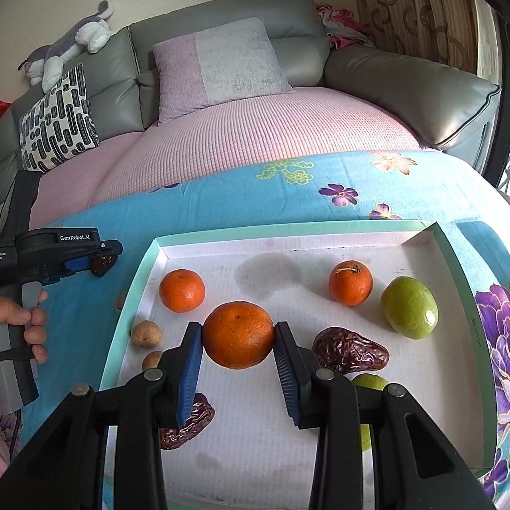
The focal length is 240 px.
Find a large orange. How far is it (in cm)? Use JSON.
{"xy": [237, 334], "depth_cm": 10.6}
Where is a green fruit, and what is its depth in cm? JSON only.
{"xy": [410, 309], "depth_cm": 13.4}
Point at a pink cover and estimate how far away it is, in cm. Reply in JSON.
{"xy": [312, 120], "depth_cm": 39.9}
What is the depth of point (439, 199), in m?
0.23
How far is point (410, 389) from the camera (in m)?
0.13
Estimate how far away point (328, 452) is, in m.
0.04
